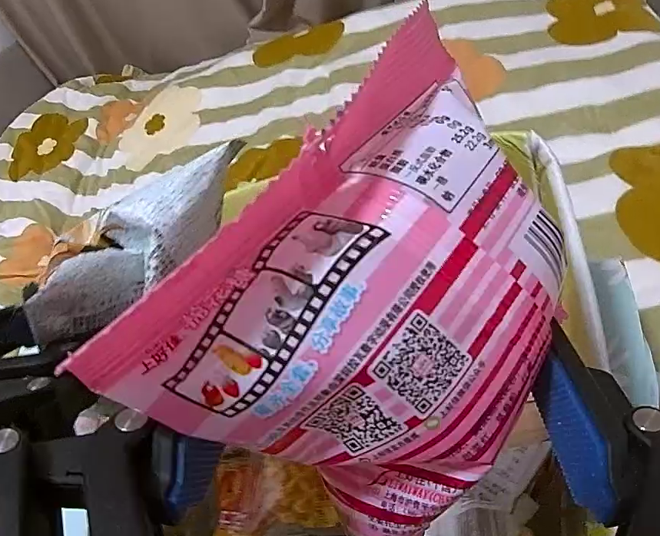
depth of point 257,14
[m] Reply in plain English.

Somewhere near 1.305 m.

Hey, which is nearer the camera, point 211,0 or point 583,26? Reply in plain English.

Going with point 583,26.

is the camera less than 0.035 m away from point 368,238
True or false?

False

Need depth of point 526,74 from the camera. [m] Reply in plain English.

The depth is 0.731 m.

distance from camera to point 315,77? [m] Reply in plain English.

It's about 0.976 m away.

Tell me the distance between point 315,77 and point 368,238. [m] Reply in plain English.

They're about 0.987 m apart.

